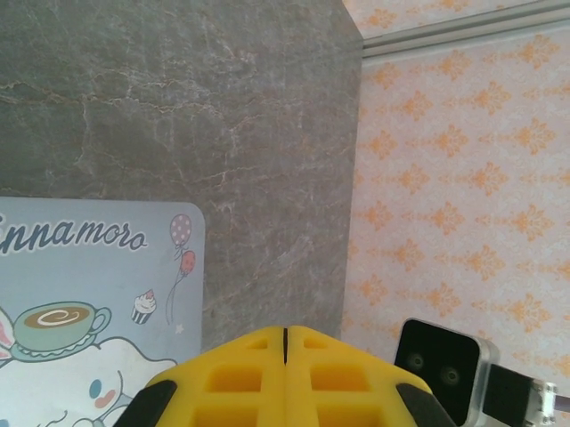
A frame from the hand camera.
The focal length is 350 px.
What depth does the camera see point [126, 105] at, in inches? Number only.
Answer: 9.6
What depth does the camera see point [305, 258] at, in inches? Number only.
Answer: 19.3
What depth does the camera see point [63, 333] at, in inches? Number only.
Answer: 5.5
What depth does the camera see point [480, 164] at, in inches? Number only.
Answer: 23.7
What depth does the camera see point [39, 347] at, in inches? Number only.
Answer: 5.2
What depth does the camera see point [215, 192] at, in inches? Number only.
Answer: 12.8
